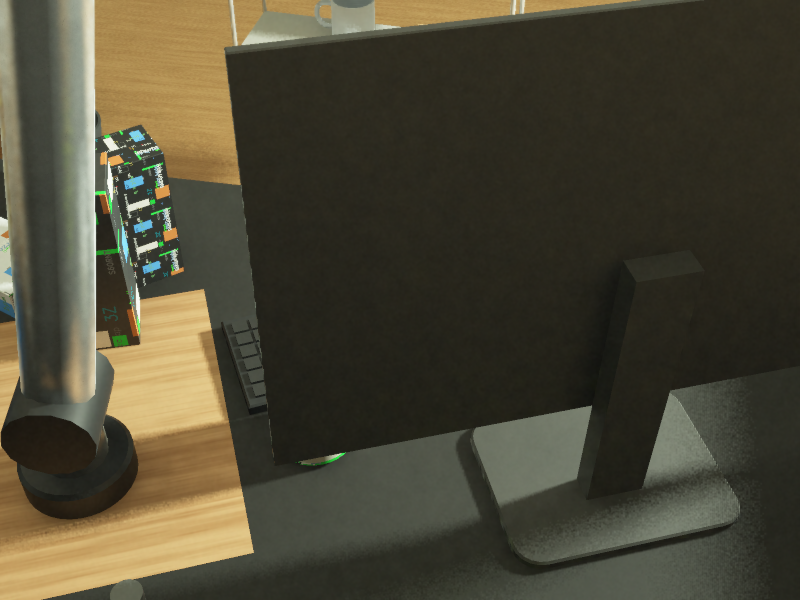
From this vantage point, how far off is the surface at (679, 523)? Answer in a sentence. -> From the viewpoint of this photo, the surface at (679, 523) is 0.913 metres away.
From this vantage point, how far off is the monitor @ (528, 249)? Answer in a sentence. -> From the viewpoint of this photo, the monitor @ (528, 249) is 0.734 metres away.
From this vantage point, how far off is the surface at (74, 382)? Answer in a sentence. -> From the viewpoint of this photo, the surface at (74, 382) is 0.834 metres away.
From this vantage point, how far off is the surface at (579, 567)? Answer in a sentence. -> From the viewpoint of this photo, the surface at (579, 567) is 0.891 metres away.
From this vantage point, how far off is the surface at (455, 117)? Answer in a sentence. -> From the viewpoint of this photo, the surface at (455, 117) is 0.640 metres away.
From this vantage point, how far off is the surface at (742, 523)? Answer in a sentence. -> From the viewpoint of this photo, the surface at (742, 523) is 0.926 metres away.
